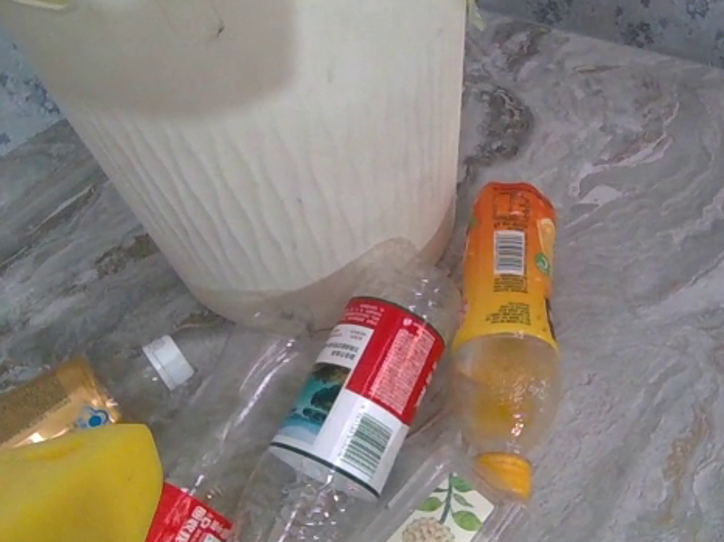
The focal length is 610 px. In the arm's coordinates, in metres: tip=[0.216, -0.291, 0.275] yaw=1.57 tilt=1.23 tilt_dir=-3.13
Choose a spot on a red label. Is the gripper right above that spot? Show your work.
Red label: at (404, 350)
Where the gripper would land: below the picture
Error right in the picture ≈ -0.037 m
Error up in the picture ≈ 0.143 m
Picture right, in the arm's axes = (cos(yaw), sin(yaw)) = (cos(1.57), sin(1.57)) = (0.001, 1.000)
Picture up, in the arm's axes = (-sin(yaw), cos(yaw)) = (-1.000, 0.001)
Move = error right × picture right + error up × picture up = -0.037 × (0.001, 1.000) + 0.143 × (-1.000, 0.001) = (-0.143, -0.037) m
New position = tip + move = (0.216, -0.291) + (-0.143, -0.037) = (0.073, -0.328) m
Length of the move = √((-0.143)² + (-0.037)²) = 0.148 m
Lined up (within 0.02 m)? 0.148 ≥ 0.02, so no
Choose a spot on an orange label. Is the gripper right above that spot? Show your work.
Orange label: at (511, 229)
Where the gripper would land: below the picture
Error right in the picture ≈ 0.026 m
Error up in the picture ≈ 0.234 m
Picture right, in the arm's axes = (cos(yaw), sin(yaw)) = (cos(1.57), sin(1.57)) = (0.001, 1.000)
Picture up, in the arm's axes = (-sin(yaw), cos(yaw)) = (-1.000, 0.001)
Move = error right × picture right + error up × picture up = 0.026 × (0.001, 1.000) + 0.234 × (-1.000, 0.001) = (-0.234, 0.026) m
New position = tip + move = (0.216, -0.291) + (-0.234, 0.026) = (-0.018, -0.265) m
Length of the move = √((-0.234)² + 0.026²) = 0.235 m
Lined up (within 0.02 m)? 0.235 ≥ 0.02, so no
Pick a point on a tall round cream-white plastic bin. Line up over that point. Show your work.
Tall round cream-white plastic bin: at (266, 106)
Where the gripper would land: below the picture
Error right in the picture ≈ -0.086 m
Error up in the picture ≈ 0.185 m
Picture right, in the arm's axes = (cos(yaw), sin(yaw)) = (cos(1.57), sin(1.57)) = (0.001, 1.000)
Picture up, in the arm's axes = (-sin(yaw), cos(yaw)) = (-1.000, 0.001)
Move = error right × picture right + error up × picture up = -0.086 × (0.001, 1.000) + 0.185 × (-1.000, 0.001) = (-0.185, -0.086) m
New position = tip + move = (0.216, -0.291) + (-0.185, -0.086) = (0.031, -0.377) m
Length of the move = √((-0.185)² + (-0.086)²) = 0.204 m
Lined up to begin with (within 0.02 m)? 0.204 ≥ 0.02, so no
